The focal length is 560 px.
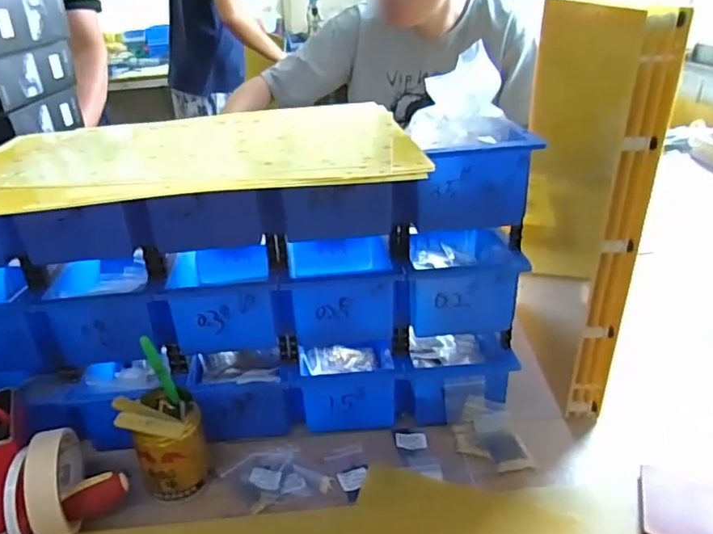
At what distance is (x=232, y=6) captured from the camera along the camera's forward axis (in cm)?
172.7

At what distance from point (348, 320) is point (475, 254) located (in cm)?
19.2

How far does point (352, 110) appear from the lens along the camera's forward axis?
57.8 cm

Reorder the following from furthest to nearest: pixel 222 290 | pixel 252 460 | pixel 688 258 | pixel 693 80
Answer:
pixel 693 80
pixel 688 258
pixel 252 460
pixel 222 290

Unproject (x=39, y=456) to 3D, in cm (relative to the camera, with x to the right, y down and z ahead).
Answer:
(-26.6, 15.9, 44.7)

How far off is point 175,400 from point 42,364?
138 mm

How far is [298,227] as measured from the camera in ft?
1.587

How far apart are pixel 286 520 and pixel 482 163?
35.4 cm

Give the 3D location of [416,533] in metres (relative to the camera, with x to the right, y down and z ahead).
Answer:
(0.050, 0.231, 0.495)

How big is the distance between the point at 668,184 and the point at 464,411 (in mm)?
880

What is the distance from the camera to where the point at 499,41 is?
1.197 m

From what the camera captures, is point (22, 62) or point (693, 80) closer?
point (22, 62)

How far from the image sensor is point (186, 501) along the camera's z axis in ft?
1.660

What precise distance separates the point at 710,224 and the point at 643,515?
81.8 centimetres

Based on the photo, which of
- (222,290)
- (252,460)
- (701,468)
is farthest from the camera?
(701,468)

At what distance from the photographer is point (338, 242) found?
653 millimetres

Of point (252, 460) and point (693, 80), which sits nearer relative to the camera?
point (252, 460)

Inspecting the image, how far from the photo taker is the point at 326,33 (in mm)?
1219

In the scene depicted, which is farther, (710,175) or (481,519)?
(710,175)

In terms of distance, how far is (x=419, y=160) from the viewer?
0.423m

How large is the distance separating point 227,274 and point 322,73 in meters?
0.762

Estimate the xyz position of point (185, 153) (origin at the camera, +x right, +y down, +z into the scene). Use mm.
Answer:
(-150, -100, 472)

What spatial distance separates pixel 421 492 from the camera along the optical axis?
0.523m
